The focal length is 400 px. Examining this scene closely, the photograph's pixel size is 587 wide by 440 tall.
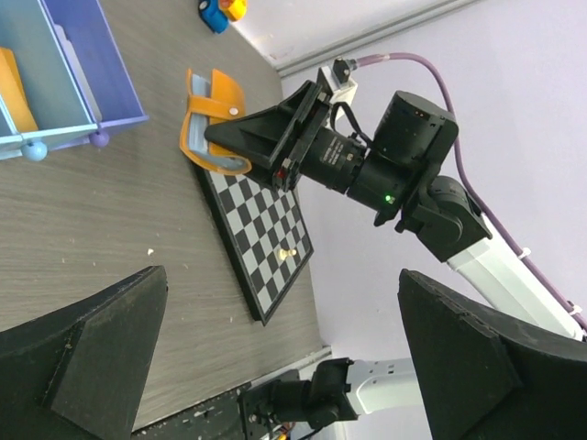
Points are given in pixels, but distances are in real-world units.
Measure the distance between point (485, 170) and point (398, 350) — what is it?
0.431 m

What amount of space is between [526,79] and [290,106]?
2.260 ft

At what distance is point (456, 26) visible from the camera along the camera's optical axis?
913 millimetres

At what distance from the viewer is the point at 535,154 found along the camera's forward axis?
815 millimetres

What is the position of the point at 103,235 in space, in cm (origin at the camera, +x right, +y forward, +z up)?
(-20.5, 42.1, -1.6)

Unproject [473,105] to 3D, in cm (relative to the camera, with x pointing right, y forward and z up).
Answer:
(39.6, 87.3, 25.1)

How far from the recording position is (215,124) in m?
0.404

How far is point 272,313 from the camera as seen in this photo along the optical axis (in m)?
0.687

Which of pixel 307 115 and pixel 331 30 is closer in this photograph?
pixel 307 115

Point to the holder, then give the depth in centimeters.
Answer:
(215, 101), 40.7 centimeters

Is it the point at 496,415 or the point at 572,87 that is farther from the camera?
the point at 572,87

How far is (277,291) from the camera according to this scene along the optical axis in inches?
28.30

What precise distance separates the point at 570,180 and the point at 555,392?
891 millimetres

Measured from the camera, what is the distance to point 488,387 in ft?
0.266

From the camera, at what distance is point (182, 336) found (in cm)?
49.7

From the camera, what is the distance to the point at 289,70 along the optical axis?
1056mm

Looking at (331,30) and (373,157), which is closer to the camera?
(373,157)

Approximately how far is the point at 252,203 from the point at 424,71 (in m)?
0.539
